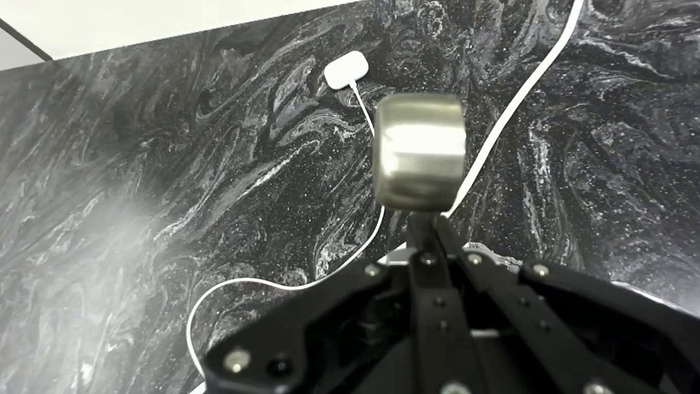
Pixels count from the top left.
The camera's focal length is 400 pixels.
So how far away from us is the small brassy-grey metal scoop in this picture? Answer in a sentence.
The camera is separated from the small brassy-grey metal scoop by 5.1 inches.

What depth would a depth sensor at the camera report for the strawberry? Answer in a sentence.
I don't see a strawberry.

